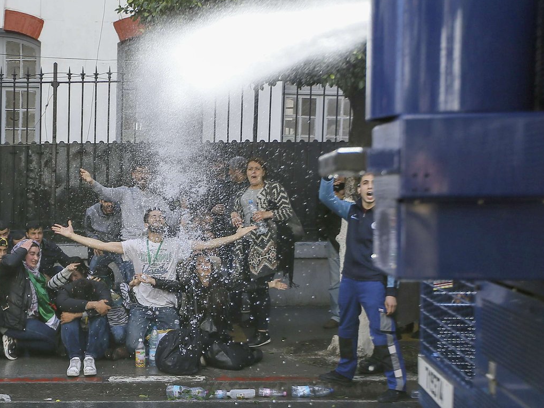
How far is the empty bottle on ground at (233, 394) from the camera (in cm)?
573.8
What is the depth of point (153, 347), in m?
6.40
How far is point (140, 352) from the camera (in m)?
6.34
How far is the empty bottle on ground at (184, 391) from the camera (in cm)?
574.2
